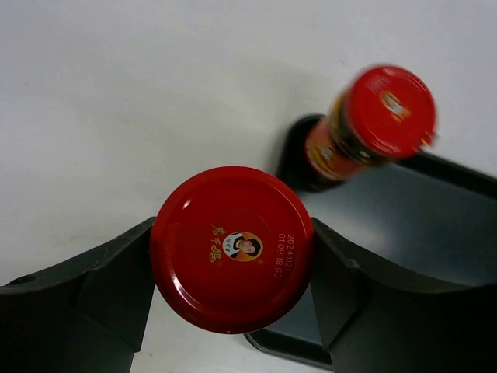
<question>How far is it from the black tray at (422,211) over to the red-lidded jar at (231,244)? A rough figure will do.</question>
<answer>About 12 in.</answer>
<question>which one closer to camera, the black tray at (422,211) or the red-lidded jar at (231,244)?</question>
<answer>Looks like the red-lidded jar.</answer>
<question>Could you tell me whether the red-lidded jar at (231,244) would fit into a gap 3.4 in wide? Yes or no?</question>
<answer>Yes</answer>
